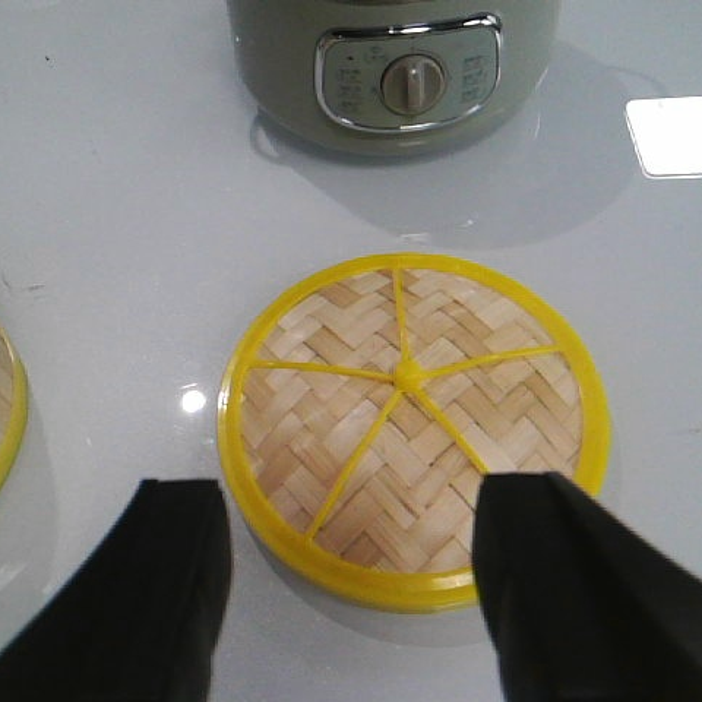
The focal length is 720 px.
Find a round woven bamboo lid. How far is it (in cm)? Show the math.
Position in the image: (404, 376)
Opposite edges: (267, 546), (541, 301)
Size in pixels = √((541 - 267)² + (546 - 301)²) = 368 px
Real size ≈ 21.8 cm
Distance from the camera = focal length · real size / size in pixels = 720 · 21.8 / 368 = 42.7 cm
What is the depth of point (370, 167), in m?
0.547
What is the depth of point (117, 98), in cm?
61.3
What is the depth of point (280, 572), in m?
0.381
